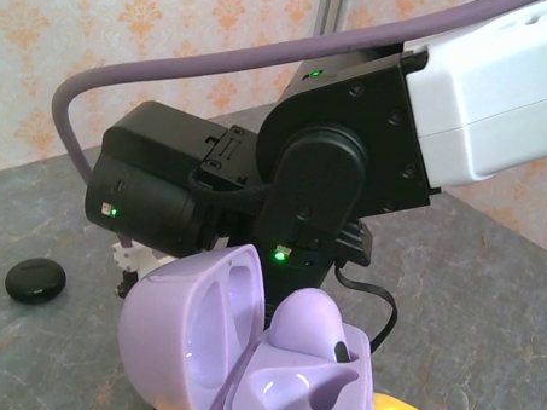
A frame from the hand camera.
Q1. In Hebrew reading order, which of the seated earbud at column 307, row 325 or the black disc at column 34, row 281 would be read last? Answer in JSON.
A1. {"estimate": "the black disc"}

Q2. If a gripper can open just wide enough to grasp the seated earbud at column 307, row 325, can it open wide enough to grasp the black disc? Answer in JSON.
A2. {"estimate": "no"}

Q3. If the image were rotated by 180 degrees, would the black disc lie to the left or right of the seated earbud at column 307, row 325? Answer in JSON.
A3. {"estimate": "right"}

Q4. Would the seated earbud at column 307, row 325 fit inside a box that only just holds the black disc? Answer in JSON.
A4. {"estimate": "yes"}

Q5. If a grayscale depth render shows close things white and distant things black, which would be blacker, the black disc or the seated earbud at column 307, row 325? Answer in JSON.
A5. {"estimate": "the black disc"}

